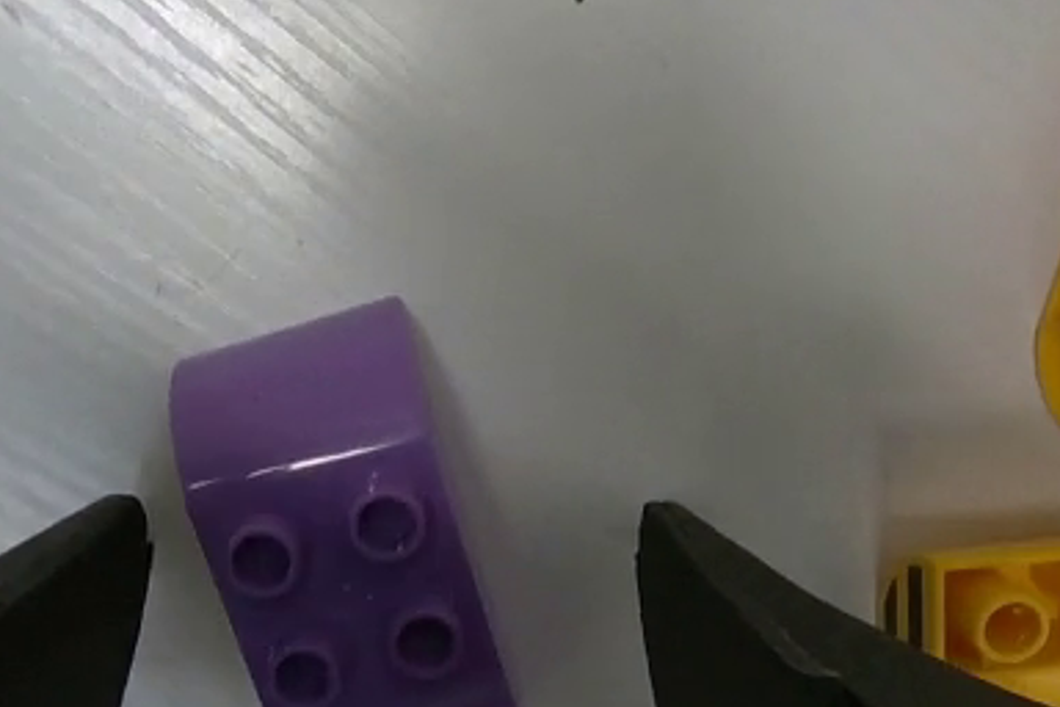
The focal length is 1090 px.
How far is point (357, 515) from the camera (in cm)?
13.0
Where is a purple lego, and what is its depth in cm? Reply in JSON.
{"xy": [316, 495], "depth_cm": 13.1}
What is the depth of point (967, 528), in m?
0.15
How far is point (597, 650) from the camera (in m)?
0.16
